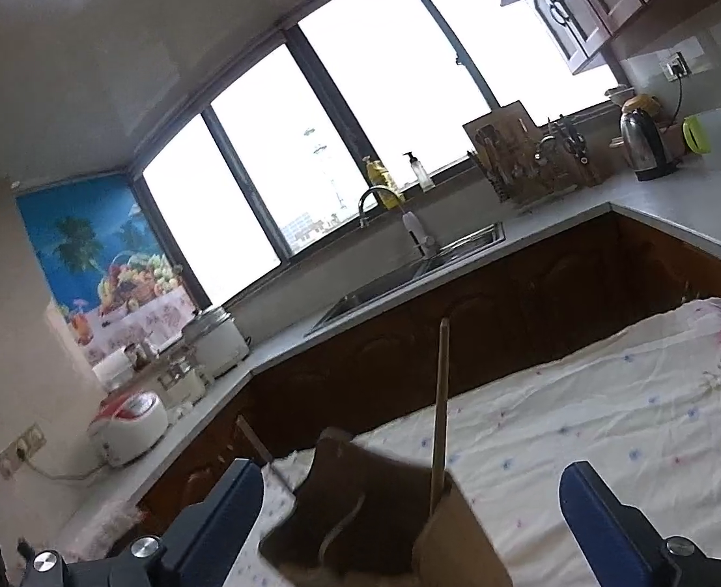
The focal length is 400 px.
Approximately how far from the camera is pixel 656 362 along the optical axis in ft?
1.202

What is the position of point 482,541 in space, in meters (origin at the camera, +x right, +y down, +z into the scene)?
(0.078, 0.160, 0.217)

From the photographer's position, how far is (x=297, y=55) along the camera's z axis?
183.2 cm

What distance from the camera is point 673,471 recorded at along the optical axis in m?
0.236

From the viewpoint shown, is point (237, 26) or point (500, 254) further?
point (237, 26)

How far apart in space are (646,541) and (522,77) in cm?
198.1

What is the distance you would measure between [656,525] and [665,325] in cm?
29.1

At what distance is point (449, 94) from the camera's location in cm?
170.9

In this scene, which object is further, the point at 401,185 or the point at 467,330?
the point at 401,185

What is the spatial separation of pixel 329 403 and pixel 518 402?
108.7 centimetres

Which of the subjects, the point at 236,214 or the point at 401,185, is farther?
the point at 236,214

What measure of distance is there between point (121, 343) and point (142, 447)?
783mm

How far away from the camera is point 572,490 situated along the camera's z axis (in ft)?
0.290

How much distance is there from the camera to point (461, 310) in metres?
1.233

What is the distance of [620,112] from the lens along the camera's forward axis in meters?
1.333

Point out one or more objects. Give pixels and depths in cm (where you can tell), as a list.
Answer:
- thin dark utensil (255,443)
- wooden utensil holder (459,557): 19.1 cm
- wooden stick (439,400)

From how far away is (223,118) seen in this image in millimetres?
2070

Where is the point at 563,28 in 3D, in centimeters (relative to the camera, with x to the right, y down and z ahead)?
(74.1, -109.1, 118.3)
